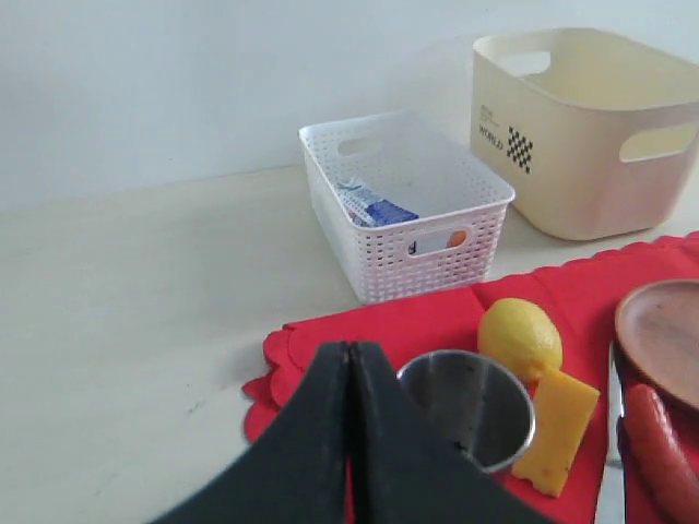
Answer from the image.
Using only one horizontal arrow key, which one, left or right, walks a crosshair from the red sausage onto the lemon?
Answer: left
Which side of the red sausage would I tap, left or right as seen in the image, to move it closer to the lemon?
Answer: right
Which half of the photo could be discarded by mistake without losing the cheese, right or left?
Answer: left
